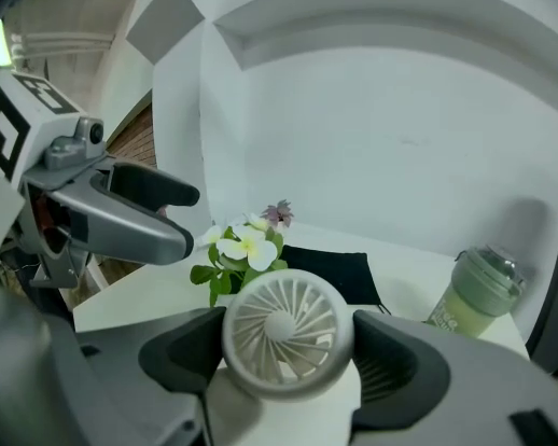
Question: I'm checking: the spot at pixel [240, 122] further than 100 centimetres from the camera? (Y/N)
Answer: N.

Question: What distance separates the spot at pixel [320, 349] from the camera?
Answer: I'd estimate 7.0 centimetres.

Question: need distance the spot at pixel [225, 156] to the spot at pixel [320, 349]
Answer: That's roughly 61.8 centimetres.

